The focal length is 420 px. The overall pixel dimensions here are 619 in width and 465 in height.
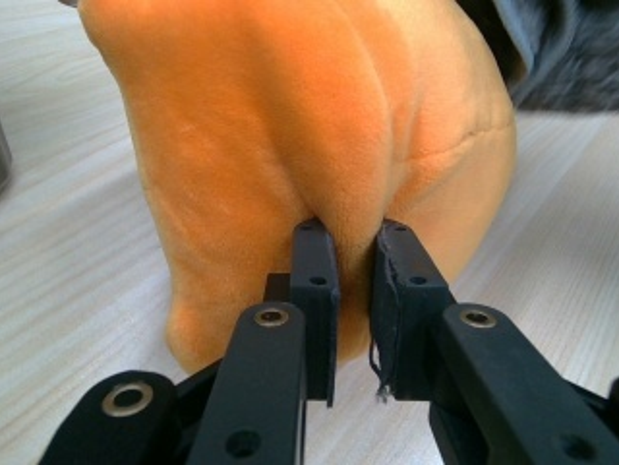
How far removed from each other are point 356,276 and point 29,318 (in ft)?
0.408

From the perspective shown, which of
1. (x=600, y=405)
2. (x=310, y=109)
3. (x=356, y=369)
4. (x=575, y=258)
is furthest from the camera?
(x=575, y=258)

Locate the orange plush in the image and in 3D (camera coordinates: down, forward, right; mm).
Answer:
(291, 146), at (-18, 86, -4)

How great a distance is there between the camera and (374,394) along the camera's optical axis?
152 millimetres

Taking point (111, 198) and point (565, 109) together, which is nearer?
point (565, 109)

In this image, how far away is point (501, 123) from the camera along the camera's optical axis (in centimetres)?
12.0

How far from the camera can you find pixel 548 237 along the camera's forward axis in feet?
0.729

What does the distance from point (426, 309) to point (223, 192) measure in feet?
0.159

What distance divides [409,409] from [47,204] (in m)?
0.170

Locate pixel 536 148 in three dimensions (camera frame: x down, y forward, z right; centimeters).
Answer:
(-5.6, 27.6, 15.1)

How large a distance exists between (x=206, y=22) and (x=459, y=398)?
0.084 metres

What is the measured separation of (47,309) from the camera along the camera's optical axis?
15.2 centimetres

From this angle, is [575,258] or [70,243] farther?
[575,258]

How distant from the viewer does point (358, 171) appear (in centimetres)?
8.3

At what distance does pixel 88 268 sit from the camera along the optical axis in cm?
16.5

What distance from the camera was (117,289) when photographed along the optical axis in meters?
0.162

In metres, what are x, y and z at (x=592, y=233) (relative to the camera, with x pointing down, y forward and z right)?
(0.001, 0.231, 0.158)

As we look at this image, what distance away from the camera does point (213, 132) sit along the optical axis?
0.088 m
